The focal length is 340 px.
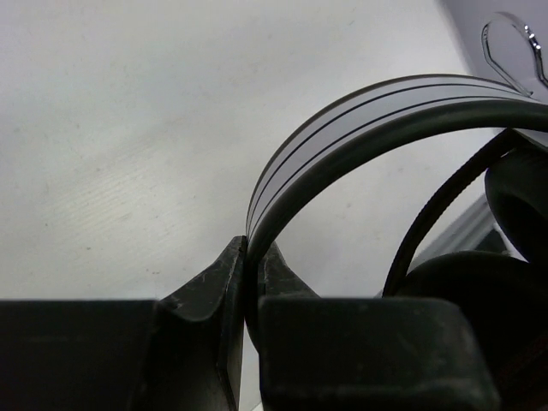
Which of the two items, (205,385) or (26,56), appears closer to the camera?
(205,385)

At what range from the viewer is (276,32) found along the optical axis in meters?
0.372

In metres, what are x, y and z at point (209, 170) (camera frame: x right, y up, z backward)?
(-0.055, 0.036, -0.319)

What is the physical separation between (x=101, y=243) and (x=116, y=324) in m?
0.267

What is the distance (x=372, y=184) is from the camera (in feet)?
1.339

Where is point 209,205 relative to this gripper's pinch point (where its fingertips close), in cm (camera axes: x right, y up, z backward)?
(-4.9, 1.9, -16.5)

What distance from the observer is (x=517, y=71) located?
1.726 feet

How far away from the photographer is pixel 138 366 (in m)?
0.035

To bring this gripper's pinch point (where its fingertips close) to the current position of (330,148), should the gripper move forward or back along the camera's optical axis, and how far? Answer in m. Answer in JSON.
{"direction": "back", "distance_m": 0.042}

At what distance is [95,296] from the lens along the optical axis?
0.264 metres

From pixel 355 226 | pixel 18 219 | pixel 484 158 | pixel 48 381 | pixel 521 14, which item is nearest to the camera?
pixel 48 381

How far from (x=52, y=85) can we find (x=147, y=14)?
4.34 inches

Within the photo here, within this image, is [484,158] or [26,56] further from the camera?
[26,56]

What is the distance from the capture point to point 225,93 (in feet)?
1.101

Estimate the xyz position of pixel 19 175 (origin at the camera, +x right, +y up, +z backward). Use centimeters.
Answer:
(-18.8, 2.5, -25.1)

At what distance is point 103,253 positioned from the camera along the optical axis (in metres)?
0.270

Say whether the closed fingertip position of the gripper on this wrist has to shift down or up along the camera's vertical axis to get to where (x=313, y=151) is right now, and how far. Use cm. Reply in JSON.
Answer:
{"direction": "up", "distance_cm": 3.6}

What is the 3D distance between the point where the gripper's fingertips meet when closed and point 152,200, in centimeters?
17.3

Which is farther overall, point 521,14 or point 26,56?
point 521,14

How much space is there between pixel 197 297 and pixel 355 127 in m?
0.071

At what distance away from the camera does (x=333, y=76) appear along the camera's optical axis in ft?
1.316

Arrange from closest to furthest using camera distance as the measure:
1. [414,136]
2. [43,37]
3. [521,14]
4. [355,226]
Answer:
[414,136], [43,37], [355,226], [521,14]

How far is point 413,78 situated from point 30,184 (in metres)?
0.270

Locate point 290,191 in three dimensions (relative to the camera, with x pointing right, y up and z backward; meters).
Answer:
(0.007, 0.006, -0.107)

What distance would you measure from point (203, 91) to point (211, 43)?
0.053 metres

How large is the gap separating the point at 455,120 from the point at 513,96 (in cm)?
2.7

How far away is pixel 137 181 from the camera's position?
11.37 inches
